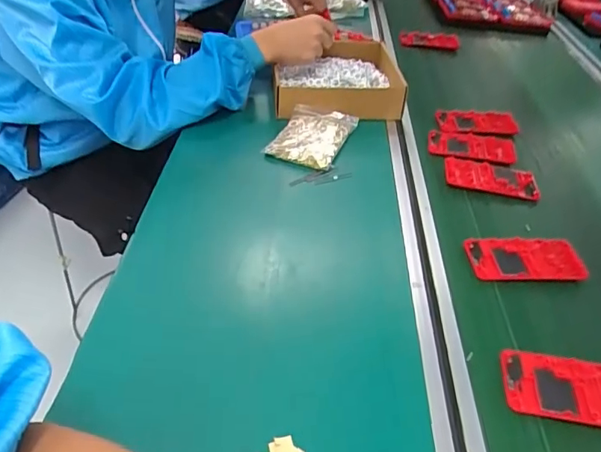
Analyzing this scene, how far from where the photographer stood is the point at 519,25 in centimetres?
126.4

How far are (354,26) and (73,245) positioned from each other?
980mm

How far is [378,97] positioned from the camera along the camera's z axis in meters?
0.797

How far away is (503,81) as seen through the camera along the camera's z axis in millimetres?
1107

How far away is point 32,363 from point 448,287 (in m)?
0.408

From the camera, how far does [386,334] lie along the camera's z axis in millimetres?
810

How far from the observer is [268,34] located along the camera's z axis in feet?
2.751

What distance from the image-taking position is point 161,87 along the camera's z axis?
75.7cm

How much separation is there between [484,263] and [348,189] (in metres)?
0.209

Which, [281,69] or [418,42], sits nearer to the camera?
[281,69]

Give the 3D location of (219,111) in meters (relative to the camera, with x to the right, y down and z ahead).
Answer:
(-0.121, -0.172, 0.762)

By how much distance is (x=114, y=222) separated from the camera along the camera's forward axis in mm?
959

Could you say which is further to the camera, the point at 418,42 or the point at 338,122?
the point at 418,42

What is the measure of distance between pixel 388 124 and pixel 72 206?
610 mm

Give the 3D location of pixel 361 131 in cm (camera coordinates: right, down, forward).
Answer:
(9.3, -14.5, 77.9)

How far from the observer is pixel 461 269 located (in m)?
0.566

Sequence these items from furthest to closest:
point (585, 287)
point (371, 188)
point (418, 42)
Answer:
1. point (418, 42)
2. point (371, 188)
3. point (585, 287)

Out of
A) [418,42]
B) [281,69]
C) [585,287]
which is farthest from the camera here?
[418,42]

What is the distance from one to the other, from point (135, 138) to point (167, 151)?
0.190 ft

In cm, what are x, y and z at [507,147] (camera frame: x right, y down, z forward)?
(31.1, -11.8, 76.6)

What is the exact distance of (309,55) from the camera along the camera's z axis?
32.00 inches

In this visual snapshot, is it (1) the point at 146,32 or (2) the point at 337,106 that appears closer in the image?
(2) the point at 337,106

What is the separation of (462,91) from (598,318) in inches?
23.44
